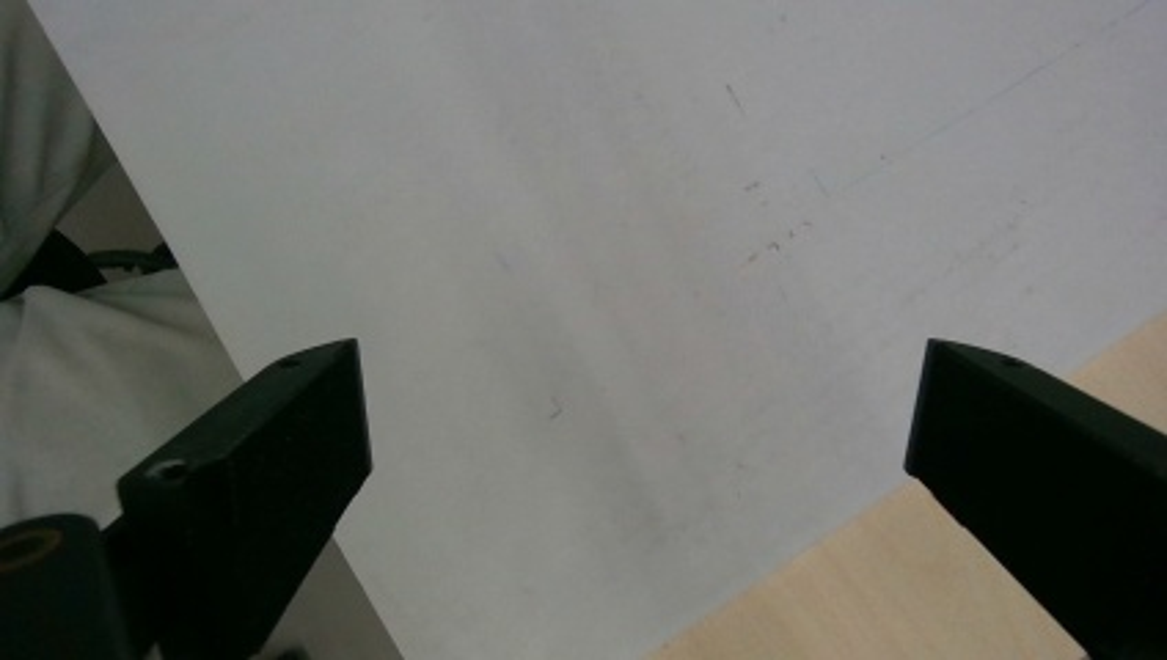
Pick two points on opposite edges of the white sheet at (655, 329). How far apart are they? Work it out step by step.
Actual size ≈ 39.5 cm
Endpoints: (218, 329), (1129, 329)
Apparent size = 1129 - 218 = 911 px
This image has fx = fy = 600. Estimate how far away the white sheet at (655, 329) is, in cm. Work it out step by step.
Depth = focal length · actual size / apparent size = 600 · 39.5 / 911 = 26.0 cm
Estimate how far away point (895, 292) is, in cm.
26.2
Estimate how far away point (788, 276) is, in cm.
25.9
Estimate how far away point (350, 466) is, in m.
0.090
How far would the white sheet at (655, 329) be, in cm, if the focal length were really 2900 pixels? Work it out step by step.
Depth = focal length · actual size / apparent size = 2900 · 39.5 / 911 = 125.7 cm
